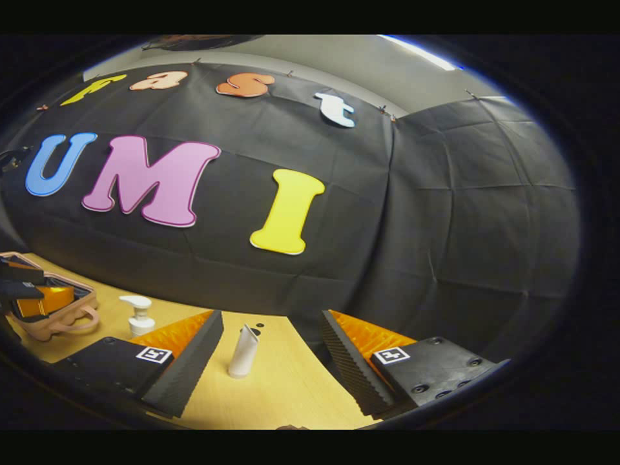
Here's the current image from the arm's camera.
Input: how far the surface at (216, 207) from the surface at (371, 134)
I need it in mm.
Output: 719 millimetres
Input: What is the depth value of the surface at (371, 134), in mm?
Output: 708 millimetres
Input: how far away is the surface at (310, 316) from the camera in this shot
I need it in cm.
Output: 65.1 centimetres
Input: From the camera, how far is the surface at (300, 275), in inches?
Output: 24.1 inches
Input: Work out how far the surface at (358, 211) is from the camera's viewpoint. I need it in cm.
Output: 68.8 centimetres
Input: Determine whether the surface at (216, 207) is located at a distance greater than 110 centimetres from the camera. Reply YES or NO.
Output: NO
